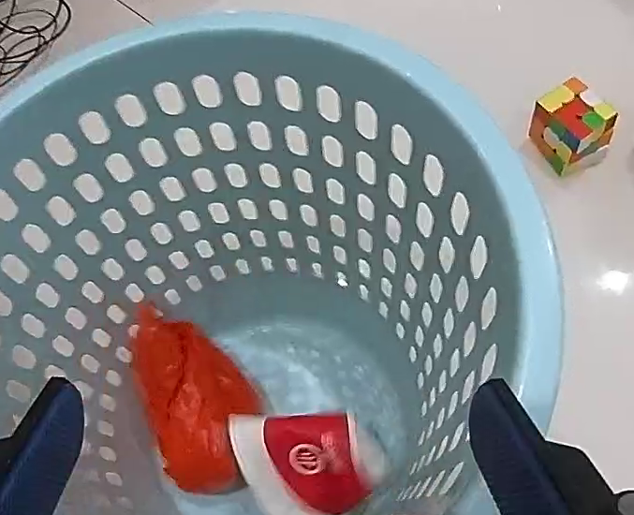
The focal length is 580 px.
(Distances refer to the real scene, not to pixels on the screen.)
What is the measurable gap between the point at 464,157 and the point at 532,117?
1.189ft

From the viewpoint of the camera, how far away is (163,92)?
0.269 m

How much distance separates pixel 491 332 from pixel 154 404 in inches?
9.77

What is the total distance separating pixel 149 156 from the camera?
11.73 inches

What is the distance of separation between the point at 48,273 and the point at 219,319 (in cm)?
14.6

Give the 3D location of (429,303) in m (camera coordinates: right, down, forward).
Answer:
(0.057, 0.023, 0.286)

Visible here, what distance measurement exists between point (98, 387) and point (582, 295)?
0.360 m

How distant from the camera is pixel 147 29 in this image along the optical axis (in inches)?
9.81

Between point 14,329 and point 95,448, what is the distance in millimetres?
92

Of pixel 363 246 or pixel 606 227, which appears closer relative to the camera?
pixel 363 246

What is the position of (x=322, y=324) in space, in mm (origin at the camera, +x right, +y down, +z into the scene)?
(4, 48, 411)

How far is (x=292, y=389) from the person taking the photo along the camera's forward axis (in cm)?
39.9

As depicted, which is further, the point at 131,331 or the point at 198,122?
the point at 131,331

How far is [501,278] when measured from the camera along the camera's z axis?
7.12 inches

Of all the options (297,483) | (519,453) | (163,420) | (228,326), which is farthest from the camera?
(228,326)

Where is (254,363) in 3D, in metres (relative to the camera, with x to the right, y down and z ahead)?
(-0.045, 0.077, 0.410)

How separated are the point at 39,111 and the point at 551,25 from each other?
0.544 meters

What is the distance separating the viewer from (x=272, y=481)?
0.322 metres

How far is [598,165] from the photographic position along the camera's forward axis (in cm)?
47.6

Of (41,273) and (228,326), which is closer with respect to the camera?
(41,273)

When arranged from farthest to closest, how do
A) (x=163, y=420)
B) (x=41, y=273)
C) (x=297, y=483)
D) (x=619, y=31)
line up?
(x=619, y=31), (x=163, y=420), (x=297, y=483), (x=41, y=273)

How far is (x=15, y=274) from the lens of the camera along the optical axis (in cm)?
27.2

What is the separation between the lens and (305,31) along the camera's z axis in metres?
0.231
